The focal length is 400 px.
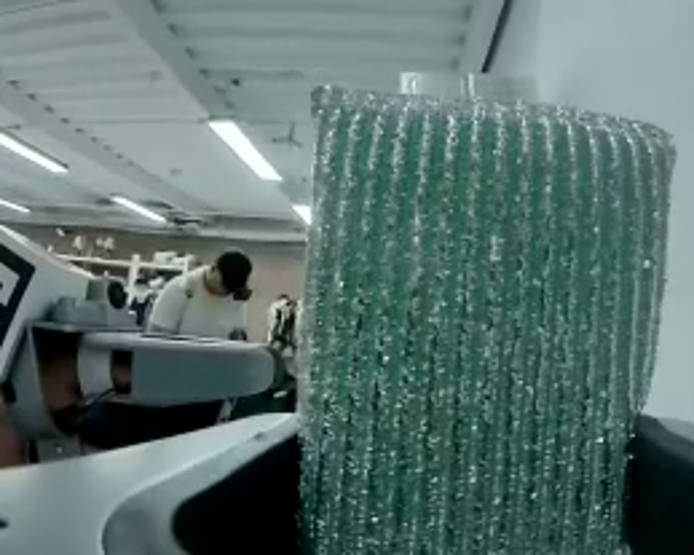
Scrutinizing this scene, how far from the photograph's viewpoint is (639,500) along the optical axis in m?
0.083

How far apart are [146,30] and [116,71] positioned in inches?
32.27

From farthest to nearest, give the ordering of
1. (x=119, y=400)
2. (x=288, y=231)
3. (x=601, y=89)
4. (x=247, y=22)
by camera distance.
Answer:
(x=288, y=231) > (x=247, y=22) > (x=601, y=89) > (x=119, y=400)

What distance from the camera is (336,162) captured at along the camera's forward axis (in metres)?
0.099

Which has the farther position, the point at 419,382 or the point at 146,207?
the point at 146,207

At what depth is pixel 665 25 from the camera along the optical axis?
1.398ft

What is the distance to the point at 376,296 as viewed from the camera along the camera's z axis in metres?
0.098

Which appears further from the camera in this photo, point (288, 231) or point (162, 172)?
point (288, 231)

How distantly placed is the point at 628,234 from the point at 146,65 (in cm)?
322.0

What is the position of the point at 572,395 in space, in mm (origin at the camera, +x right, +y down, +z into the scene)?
(53, 31, 88)

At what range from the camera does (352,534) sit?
101 millimetres

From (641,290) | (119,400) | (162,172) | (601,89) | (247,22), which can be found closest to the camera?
(641,290)

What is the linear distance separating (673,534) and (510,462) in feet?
0.143

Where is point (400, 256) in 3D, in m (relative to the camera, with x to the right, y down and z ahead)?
(0.013, -0.005, 0.096)

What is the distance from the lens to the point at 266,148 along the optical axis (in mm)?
3413

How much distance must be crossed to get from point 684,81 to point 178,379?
2.229ft

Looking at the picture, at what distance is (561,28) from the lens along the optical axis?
2.838ft

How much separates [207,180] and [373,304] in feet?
16.293

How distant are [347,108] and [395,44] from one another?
2.427 metres

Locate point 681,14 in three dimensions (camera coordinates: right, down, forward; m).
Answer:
(0.480, -0.391, 0.383)

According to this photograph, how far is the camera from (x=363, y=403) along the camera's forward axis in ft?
0.320

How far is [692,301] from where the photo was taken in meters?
0.419
